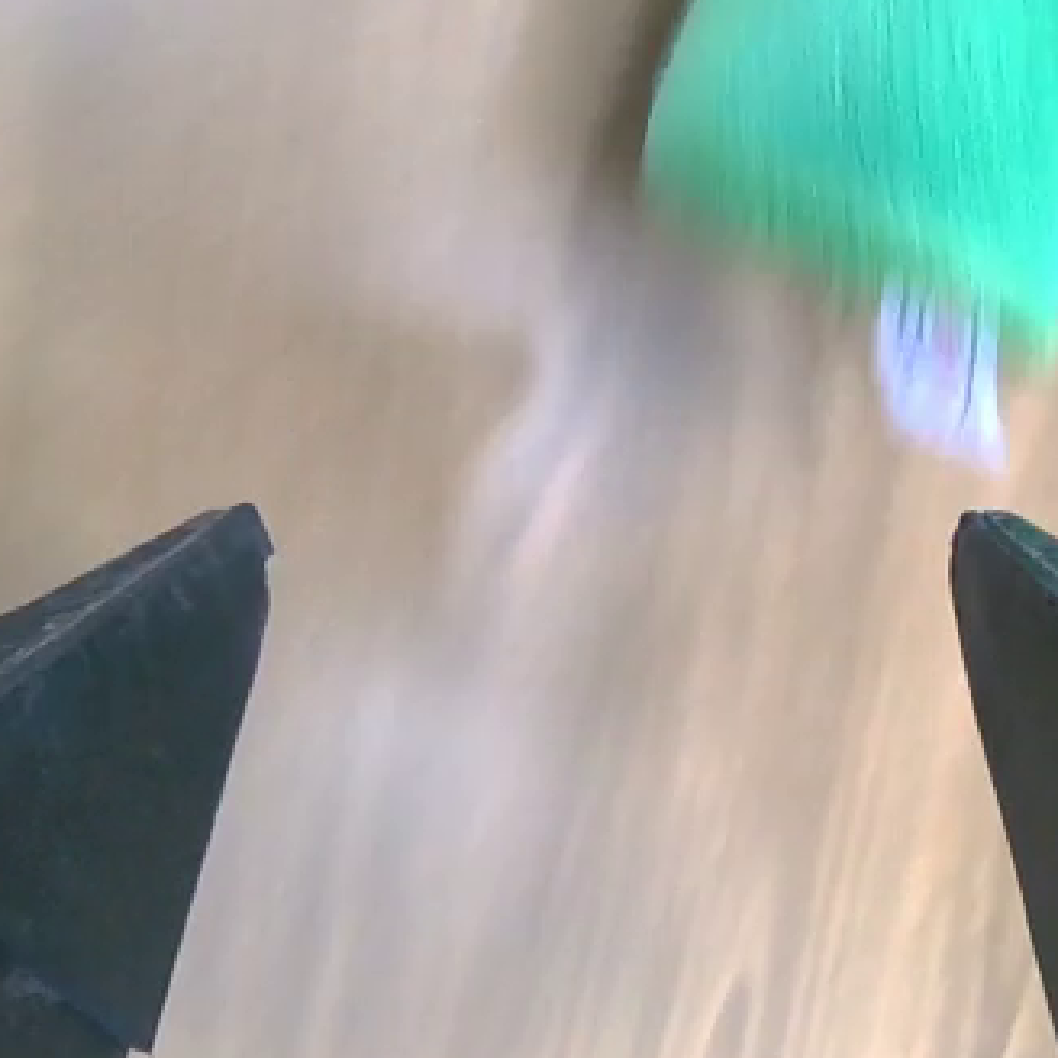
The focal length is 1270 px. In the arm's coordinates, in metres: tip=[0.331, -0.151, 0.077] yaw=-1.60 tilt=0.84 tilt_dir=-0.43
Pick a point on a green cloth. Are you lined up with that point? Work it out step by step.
Green cloth: at (911, 69)
Going straight down, the gripper lands at: (467, 445)
Gap right in the image ≈ 0.046 m
Gap up in the image ≈ 0.056 m
Image right, in the arm's axes = (cos(yaw), sin(yaw)) = (cos(-1.60), sin(-1.60)) = (-0.029, -1.000)
Image up, in the arm's axes = (-sin(yaw), cos(yaw)) = (1.000, -0.029)
Move = gap right × image right + gap up × image up = 0.046 × (-0.029, -1.000) + 0.056 × (1.000, -0.029) = (0.055, -0.048) m
New position = tip + move = (0.331, -0.151) + (0.055, -0.048) = (0.386, -0.199) m
Length of the move = √(0.055² + (-0.048)²) = 0.073 m
Lined up (within 0.02 m)? 0.073 ≥ 0.02, so no
